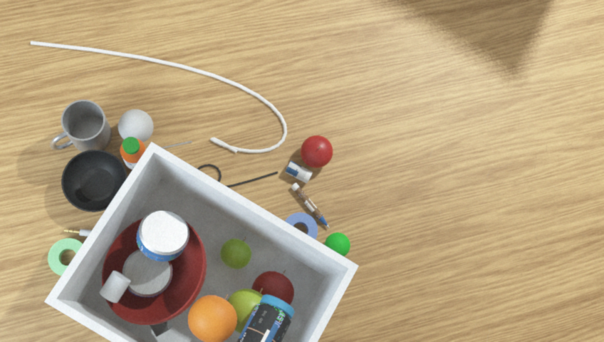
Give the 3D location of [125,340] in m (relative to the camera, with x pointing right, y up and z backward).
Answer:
(-0.273, -0.262, -1.054)

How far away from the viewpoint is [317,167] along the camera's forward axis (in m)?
1.36

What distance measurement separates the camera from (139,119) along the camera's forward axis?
1288mm

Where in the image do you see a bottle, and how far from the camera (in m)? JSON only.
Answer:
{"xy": [132, 151], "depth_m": 1.213}

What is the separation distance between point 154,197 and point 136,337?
0.879 ft

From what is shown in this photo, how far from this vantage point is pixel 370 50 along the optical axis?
4.781 feet

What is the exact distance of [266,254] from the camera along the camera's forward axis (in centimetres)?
133.0

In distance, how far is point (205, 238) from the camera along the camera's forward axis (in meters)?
1.32

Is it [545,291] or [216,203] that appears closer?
[216,203]

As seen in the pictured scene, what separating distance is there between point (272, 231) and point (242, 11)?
50.8cm

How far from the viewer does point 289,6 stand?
1452 mm

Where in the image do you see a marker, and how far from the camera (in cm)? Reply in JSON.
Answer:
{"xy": [309, 204], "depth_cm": 135.3}

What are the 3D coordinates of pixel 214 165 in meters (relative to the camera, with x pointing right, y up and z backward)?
(-0.173, 0.011, -1.351)

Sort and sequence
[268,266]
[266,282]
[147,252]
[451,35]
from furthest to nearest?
1. [451,35]
2. [268,266]
3. [266,282]
4. [147,252]

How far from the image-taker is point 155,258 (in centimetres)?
114.4

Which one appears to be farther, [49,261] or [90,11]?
[90,11]

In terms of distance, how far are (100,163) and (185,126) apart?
180mm

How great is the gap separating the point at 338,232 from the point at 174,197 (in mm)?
327

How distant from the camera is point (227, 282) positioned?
1308 millimetres
